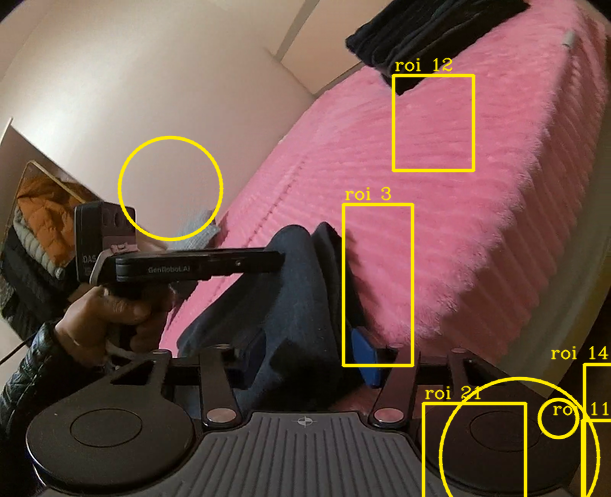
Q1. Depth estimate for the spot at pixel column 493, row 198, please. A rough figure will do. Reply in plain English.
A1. About 178 millimeters.

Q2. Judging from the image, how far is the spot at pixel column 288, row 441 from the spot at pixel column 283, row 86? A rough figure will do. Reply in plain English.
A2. Best guess: 1670 millimeters.

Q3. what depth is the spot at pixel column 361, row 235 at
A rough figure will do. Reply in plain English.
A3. 292 millimeters, roughly.

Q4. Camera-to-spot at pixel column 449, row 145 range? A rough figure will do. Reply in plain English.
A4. I'd estimate 245 millimeters.

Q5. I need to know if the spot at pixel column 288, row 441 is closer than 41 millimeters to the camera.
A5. no

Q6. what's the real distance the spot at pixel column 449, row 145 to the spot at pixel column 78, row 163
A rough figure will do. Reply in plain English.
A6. ~1751 millimeters

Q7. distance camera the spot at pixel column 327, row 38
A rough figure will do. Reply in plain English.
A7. It's 866 millimeters away.

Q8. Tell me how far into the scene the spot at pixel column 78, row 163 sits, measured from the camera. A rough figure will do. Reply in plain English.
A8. I'd say 1179 millimeters.

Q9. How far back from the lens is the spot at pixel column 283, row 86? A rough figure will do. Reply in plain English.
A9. The spot at pixel column 283, row 86 sits about 1361 millimeters away.

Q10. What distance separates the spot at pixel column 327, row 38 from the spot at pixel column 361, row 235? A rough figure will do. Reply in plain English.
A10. Roughly 1048 millimeters.

